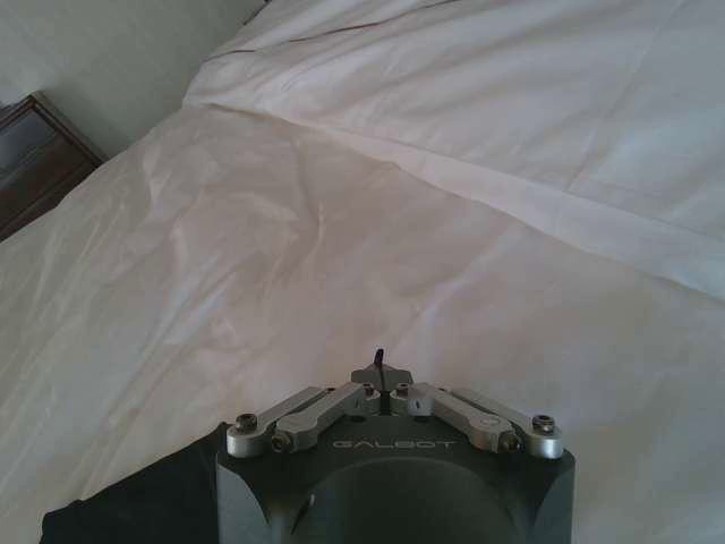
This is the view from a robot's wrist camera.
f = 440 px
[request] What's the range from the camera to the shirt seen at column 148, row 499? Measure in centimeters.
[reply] It's 33.4 centimeters away.
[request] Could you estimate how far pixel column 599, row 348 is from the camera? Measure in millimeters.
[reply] It's 234 millimeters away.
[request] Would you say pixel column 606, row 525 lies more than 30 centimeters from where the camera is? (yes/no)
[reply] No.
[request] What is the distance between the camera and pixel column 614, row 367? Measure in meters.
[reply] 0.224 meters, roughly.
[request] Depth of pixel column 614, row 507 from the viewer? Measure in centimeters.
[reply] Roughly 19.0 centimeters.
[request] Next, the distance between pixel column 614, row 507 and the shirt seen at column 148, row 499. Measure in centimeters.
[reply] approx 31.3 centimeters
